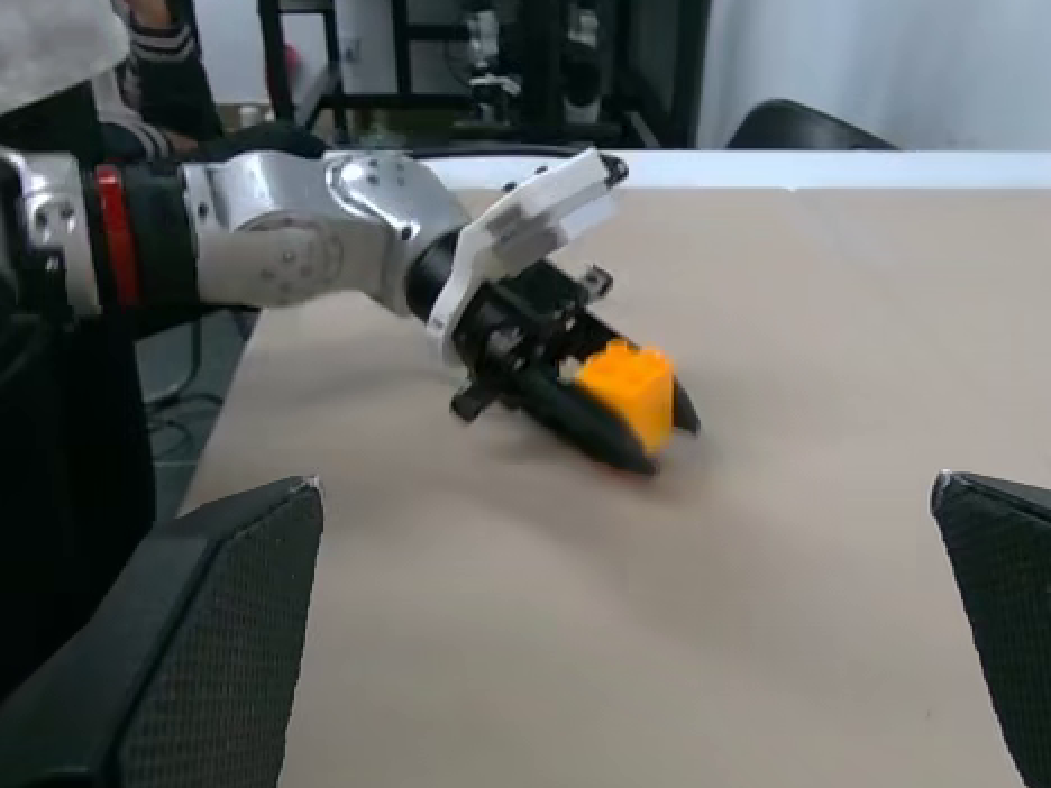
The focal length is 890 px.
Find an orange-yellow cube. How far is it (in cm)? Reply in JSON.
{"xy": [629, 378], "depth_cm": 39.0}
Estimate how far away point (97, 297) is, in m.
0.360
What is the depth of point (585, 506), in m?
0.363
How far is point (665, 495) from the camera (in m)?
0.372
